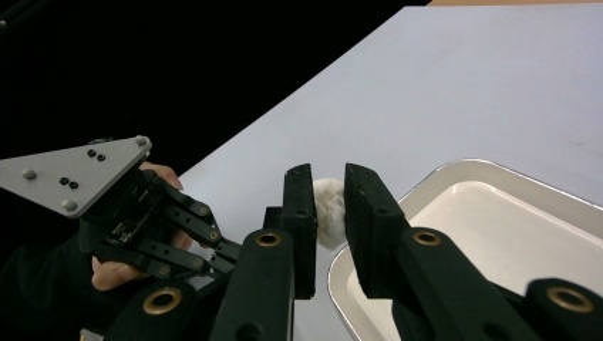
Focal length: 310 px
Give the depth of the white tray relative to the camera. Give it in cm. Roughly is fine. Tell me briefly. The estimated depth of the white tray from the camera is 19 cm.
